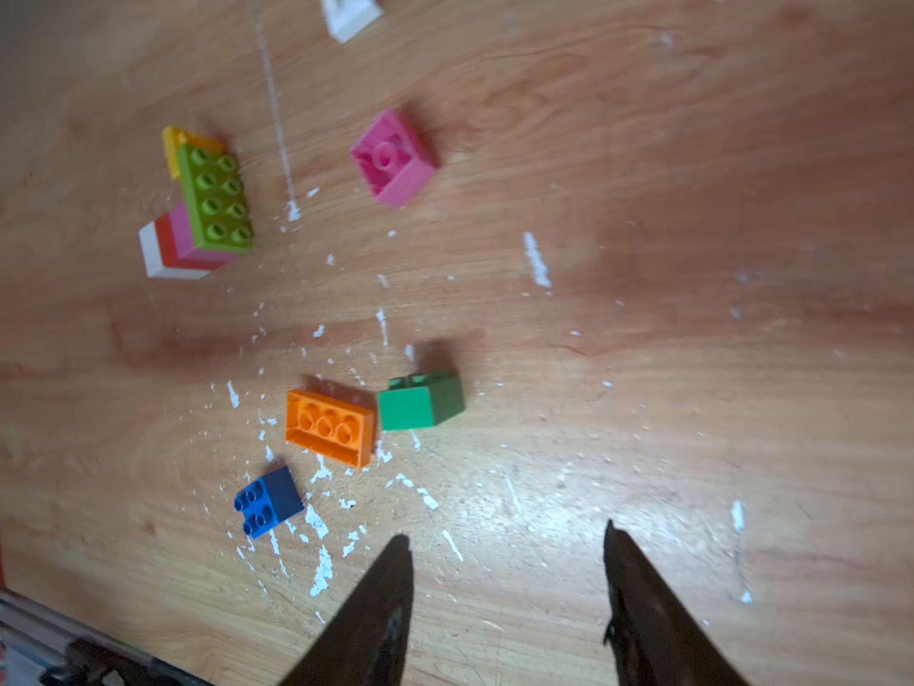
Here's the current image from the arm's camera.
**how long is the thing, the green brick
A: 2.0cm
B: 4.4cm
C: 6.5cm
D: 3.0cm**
B: 4.4cm

